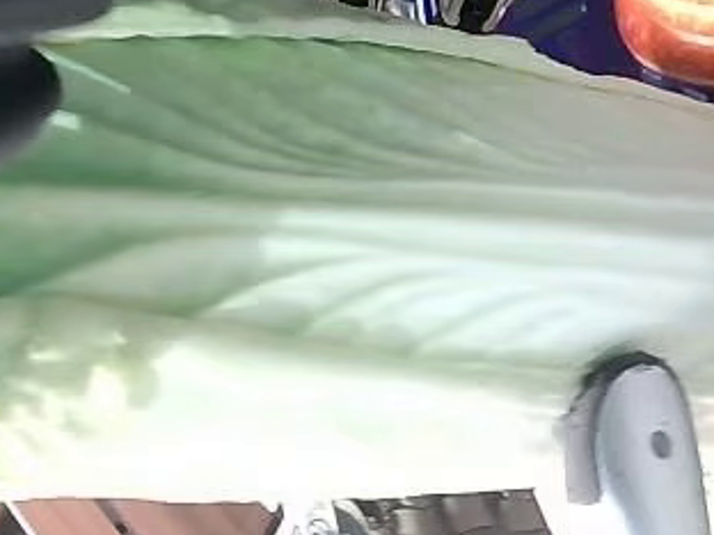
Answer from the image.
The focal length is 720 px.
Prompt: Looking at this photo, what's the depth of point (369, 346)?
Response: Approximately 4.3 inches.

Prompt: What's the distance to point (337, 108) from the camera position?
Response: Point (337, 108) sits about 4.4 inches away.

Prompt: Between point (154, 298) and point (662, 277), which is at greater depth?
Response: Point (662, 277) is farther.

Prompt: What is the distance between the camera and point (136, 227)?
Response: About 3.7 inches from the camera.

